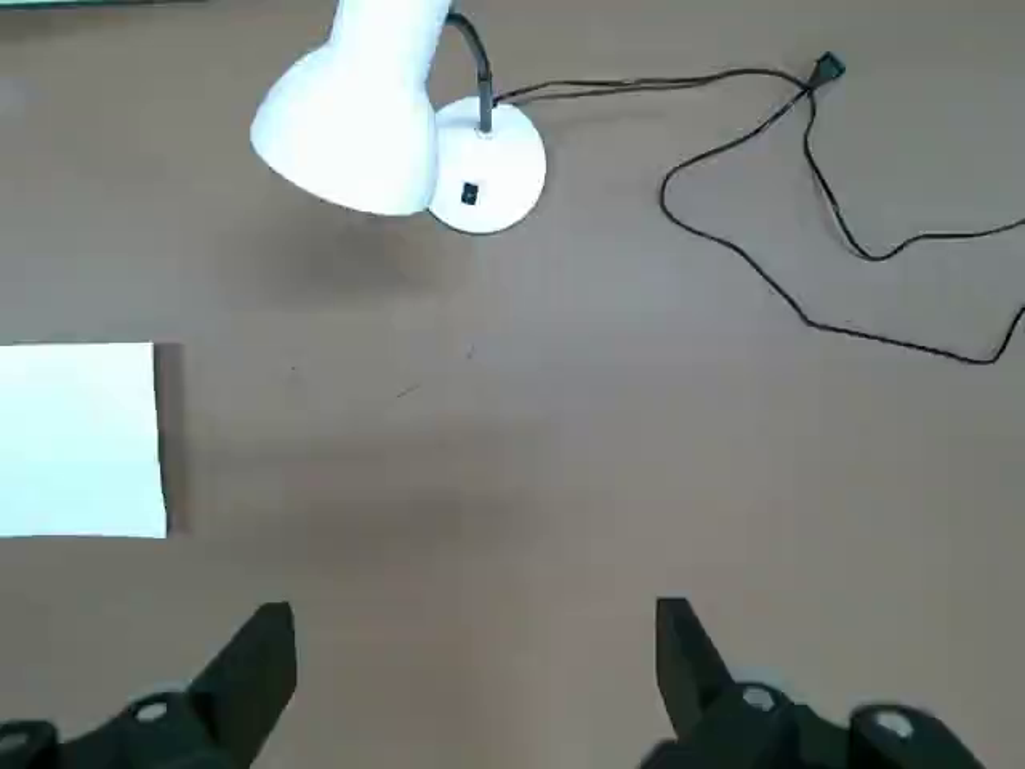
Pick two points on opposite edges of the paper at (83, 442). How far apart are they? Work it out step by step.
Actual size ~ 20.9 cm
Edge pixels: (83, 345), (83, 534)
Apparent size = 534 - 345 = 189 px
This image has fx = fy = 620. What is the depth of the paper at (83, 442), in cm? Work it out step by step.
Distance = focal length * actual size / apparent size = 620 * 20.9 / 189 = 68.6 cm
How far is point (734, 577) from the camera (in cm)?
67.9
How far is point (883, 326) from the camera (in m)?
0.66
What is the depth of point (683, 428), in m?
0.67
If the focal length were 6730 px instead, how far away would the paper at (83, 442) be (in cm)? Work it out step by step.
Distance = focal length * actual size / apparent size = 6730 * 20.9 / 189 = 744.2 cm
